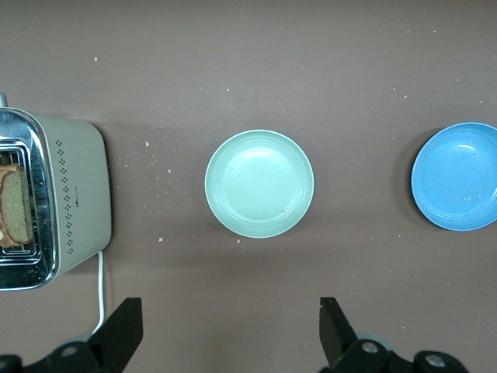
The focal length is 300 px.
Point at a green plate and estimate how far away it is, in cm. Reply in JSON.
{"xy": [259, 183], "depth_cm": 56.6}
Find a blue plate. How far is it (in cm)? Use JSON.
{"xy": [457, 176], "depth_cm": 55.6}
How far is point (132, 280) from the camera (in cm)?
59.8
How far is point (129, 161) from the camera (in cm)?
56.9
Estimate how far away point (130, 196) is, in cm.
57.7
